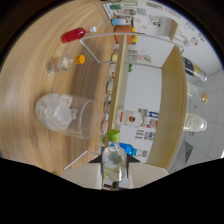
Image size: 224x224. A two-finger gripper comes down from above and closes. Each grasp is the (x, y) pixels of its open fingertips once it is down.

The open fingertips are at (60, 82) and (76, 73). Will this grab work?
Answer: No

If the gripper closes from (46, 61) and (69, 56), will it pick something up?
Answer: Yes

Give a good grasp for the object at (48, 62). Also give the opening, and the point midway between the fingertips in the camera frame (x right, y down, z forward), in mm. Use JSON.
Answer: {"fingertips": [[57, 47], [64, 79]], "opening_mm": 83, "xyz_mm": [-111, -105, 140]}

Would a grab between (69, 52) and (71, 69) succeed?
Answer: Yes

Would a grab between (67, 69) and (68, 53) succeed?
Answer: Yes

